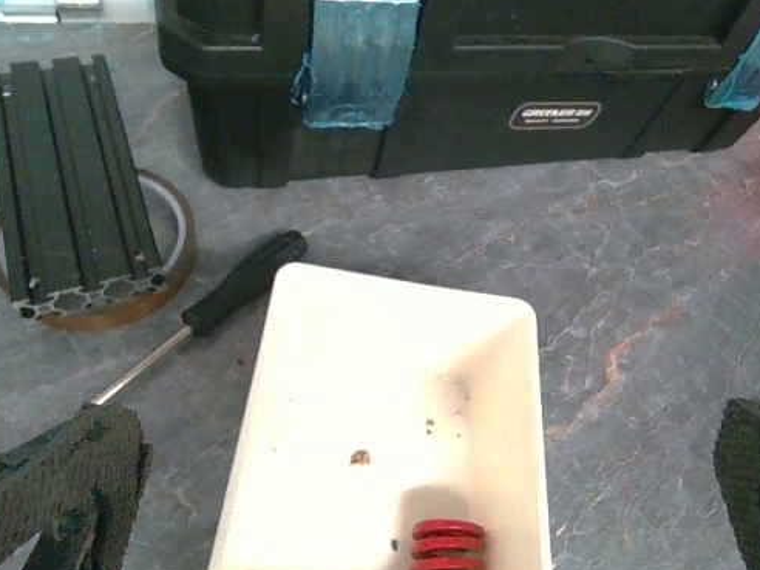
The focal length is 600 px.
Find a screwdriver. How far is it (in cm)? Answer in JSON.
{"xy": [247, 281], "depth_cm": 30.4}
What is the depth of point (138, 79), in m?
0.387
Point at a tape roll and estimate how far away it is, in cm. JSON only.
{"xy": [127, 312], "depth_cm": 28.8}
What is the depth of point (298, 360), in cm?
29.1
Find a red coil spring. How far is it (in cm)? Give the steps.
Pixel: (447, 569)
Opposite edges: (413, 566), (484, 566)
Size in the image = 484 - 413 = 71 px
Physical size ≈ 2.8 cm
Distance from the camera = focal length · physical size / size in the image = 600 · 2.8 / 71 = 23.7 cm
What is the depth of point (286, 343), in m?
0.258
